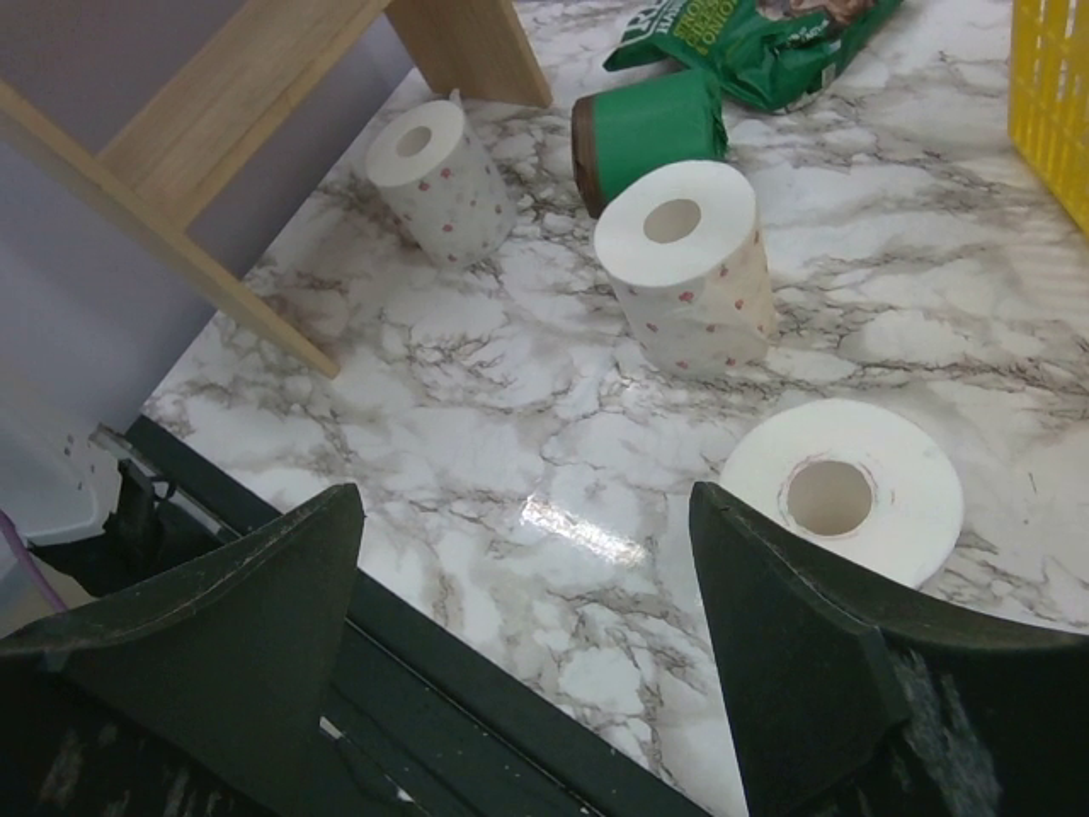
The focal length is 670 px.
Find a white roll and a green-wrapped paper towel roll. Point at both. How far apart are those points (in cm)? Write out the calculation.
White roll: pixel (429, 165), depth: about 57.8 cm
Green-wrapped paper towel roll: pixel (637, 128), depth: about 52.3 cm
Difference in the image plane: about 17.3 cm
Depth difference = 57.8 - 52.3 = 5.5 cm
Total distance = sqrt(difference in the image plane^2 + depth difference^2) = sqrt(17.3^2 + 5.5^2) = 18.2 cm
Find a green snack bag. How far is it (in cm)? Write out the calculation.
Position in the image: (773, 51)
Edge pixels: (611, 55), (855, 55)
Apparent size = 855 - 611 = 244 px
Actual size: about 22.6 cm
Distance = focal length * actual size / apparent size = 670 * 22.6 / 244 = 62.1 cm
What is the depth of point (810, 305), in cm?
50.3
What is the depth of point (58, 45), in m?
0.640
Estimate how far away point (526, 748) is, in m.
0.429
